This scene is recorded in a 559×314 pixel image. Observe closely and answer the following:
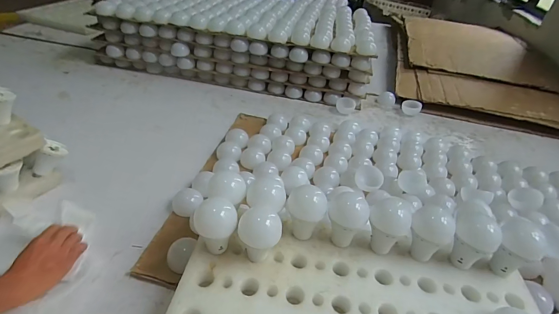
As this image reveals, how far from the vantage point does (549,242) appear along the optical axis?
2.118ft

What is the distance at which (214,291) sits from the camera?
0.476 meters

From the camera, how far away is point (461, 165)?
34.87 inches

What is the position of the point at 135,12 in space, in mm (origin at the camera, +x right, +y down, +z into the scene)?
(-514, -518, 1136)

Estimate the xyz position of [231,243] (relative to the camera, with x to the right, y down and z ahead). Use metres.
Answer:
(-0.082, 0.146, 0.537)

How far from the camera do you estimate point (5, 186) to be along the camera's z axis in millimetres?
651

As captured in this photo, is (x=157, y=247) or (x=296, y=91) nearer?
(x=157, y=247)

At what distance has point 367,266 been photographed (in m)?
0.534

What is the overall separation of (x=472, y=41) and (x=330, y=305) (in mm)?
1554

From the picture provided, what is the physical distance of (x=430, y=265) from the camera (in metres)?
0.548

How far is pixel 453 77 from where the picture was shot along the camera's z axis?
4.161 ft

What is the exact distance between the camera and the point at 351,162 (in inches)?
33.97

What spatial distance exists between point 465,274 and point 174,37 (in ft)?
3.666

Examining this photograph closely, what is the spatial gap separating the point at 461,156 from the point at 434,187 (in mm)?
195

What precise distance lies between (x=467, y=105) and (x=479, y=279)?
2.544 feet

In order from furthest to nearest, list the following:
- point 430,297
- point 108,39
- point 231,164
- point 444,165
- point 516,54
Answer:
point 516,54
point 108,39
point 444,165
point 231,164
point 430,297

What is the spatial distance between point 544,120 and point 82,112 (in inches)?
59.00

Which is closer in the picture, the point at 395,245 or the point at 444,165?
the point at 395,245

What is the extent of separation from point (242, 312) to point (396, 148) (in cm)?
65.5

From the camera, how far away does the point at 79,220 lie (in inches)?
24.27

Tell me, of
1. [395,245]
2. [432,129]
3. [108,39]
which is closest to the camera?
[395,245]

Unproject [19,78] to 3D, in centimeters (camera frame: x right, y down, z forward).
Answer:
(-87.8, -26.5, 107.3)

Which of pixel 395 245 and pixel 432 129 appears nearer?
pixel 395 245
